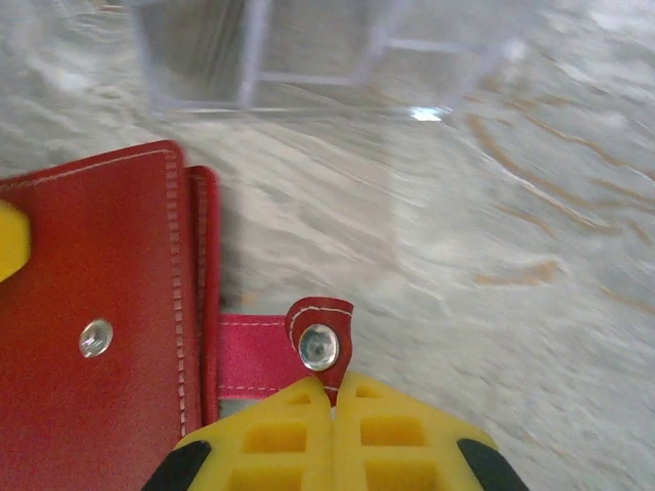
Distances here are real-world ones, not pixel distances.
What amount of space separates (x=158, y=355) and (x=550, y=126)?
128 millimetres

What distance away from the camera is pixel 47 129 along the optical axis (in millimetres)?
134

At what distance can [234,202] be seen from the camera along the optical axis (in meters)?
0.123

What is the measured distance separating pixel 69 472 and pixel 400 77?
144 mm

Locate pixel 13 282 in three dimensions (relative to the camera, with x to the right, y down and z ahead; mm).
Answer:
(-87, 10, 109)

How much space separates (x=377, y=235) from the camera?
117 mm

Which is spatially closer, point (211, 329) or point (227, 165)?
point (211, 329)

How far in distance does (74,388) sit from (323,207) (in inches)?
3.24

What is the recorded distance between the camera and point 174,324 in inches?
4.00

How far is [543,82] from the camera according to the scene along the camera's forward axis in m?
0.122

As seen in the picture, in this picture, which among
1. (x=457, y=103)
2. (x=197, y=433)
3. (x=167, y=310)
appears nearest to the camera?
(x=197, y=433)

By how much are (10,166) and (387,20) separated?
0.441ft

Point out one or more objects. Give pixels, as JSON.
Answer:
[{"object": "clear plastic box", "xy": [308, 61]}]

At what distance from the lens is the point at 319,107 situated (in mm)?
126

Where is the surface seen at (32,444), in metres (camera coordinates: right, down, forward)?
(-0.076, 0.051, 0.101)

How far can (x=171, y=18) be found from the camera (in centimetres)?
13.9

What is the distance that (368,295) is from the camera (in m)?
0.114
